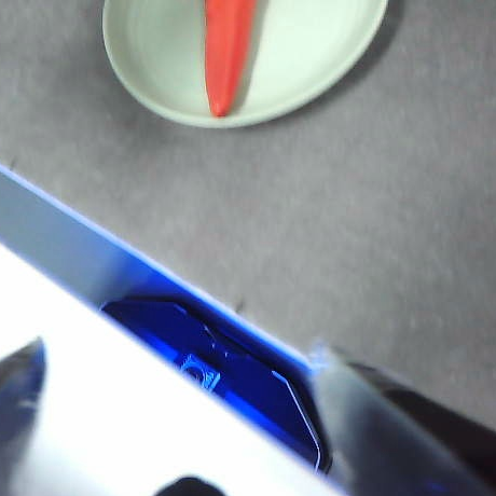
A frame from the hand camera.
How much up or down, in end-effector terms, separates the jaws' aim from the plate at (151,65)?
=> Up by 75 mm
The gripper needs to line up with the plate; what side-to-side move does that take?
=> Left by 23 mm
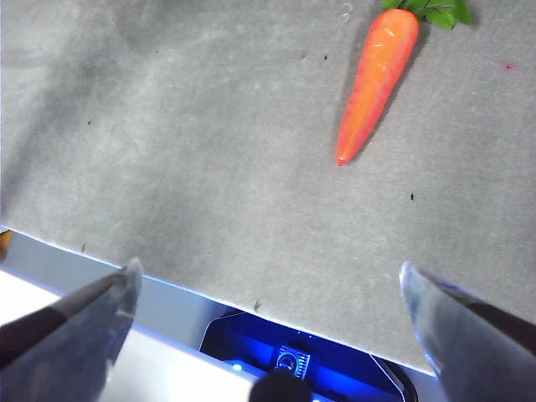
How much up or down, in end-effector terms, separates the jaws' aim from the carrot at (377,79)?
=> Up by 51 mm
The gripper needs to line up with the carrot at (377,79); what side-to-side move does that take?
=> Right by 87 mm
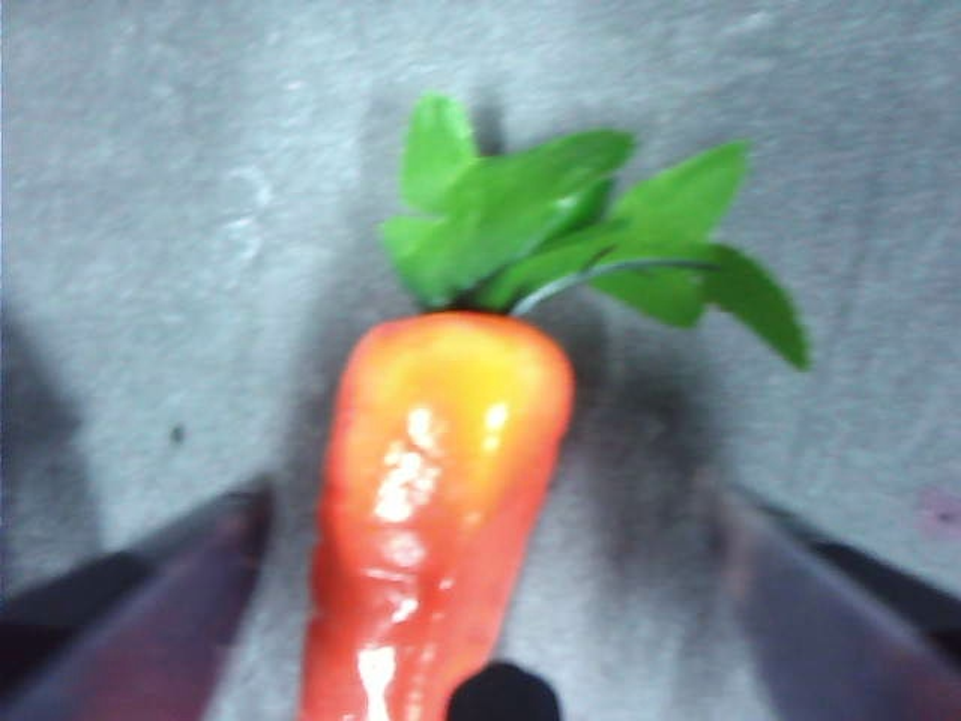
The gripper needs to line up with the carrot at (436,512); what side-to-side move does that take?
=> Left by 9 mm
